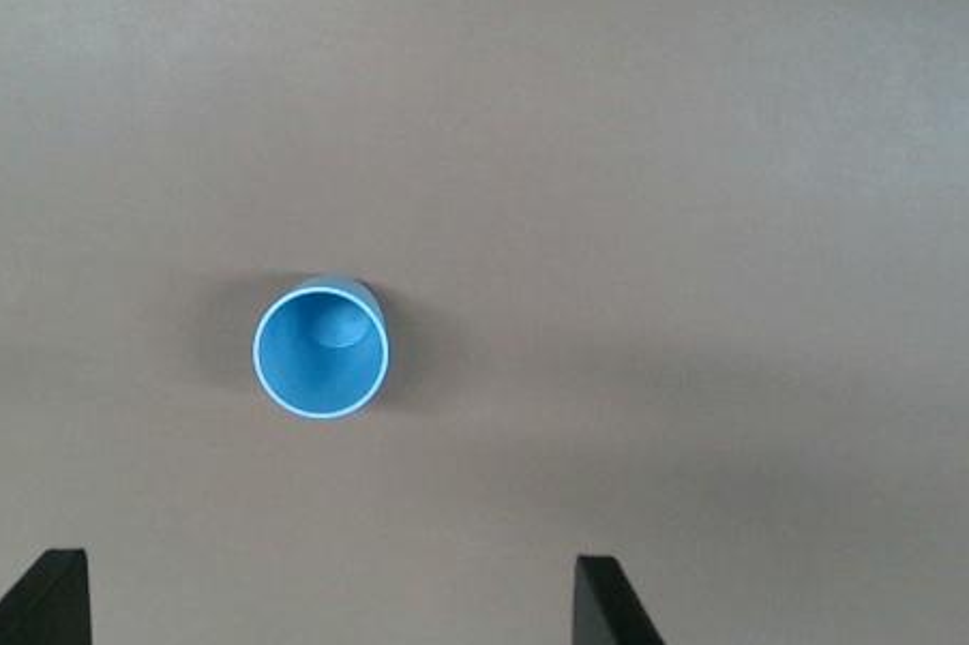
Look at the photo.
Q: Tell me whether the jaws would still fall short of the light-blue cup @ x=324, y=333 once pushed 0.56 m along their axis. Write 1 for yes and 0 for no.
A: 0
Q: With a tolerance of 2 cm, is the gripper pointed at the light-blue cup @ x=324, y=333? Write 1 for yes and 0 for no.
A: 0
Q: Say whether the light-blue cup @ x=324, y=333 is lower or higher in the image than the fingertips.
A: higher
